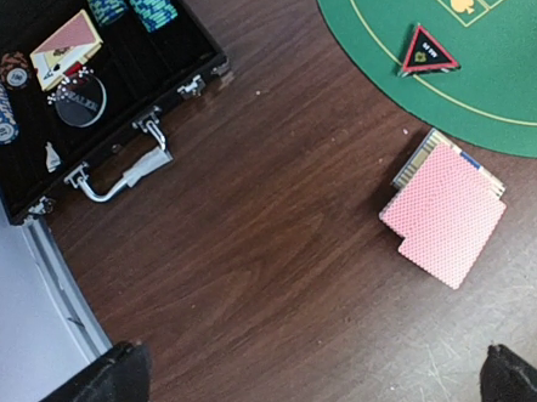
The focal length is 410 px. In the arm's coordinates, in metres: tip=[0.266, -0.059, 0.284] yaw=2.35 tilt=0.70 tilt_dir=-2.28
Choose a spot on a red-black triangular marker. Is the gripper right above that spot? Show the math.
Red-black triangular marker: at (427, 57)
Where the gripper would land: (331, 302)
Gap right in the image ≈ 0.100 m
Gap up in the image ≈ 0.238 m
Image right, in the arm's axes = (cos(yaw), sin(yaw)) = (cos(2.35), sin(2.35)) = (-0.703, 0.711)
Image up, in the arm's axes = (-sin(yaw), cos(yaw)) = (-0.711, -0.703)
Move = gap right × image right + gap up × image up = 0.100 × (-0.703, 0.711) + 0.238 × (-0.711, -0.703) = (-0.240, -0.096) m
Goal = tip + move = (0.266, -0.059) + (-0.240, -0.096) = (0.026, -0.155) m
Length of the move = √((-0.240)² + (-0.096)²) = 0.258 m
Lined up (within 0.02 m)? 0.258 ≥ 0.02, so no
